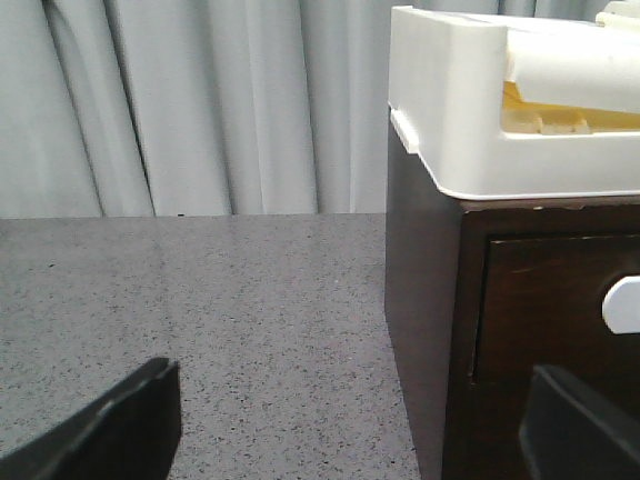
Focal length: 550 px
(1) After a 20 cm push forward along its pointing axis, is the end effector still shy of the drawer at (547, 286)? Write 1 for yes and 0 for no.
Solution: 0
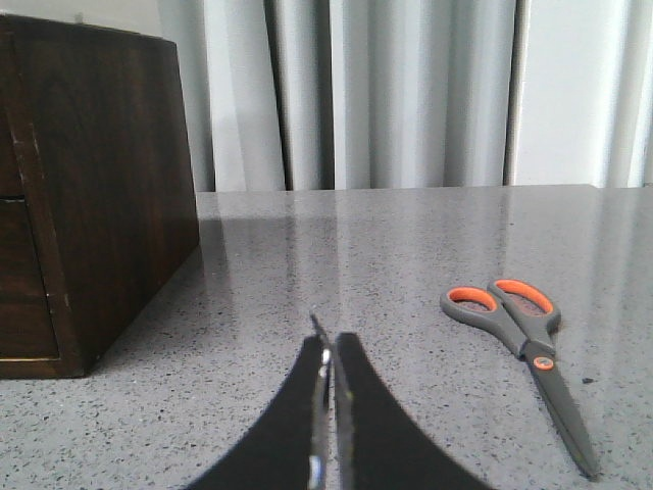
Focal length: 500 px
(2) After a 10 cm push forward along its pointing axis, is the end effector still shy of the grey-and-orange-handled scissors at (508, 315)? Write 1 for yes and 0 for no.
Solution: 1
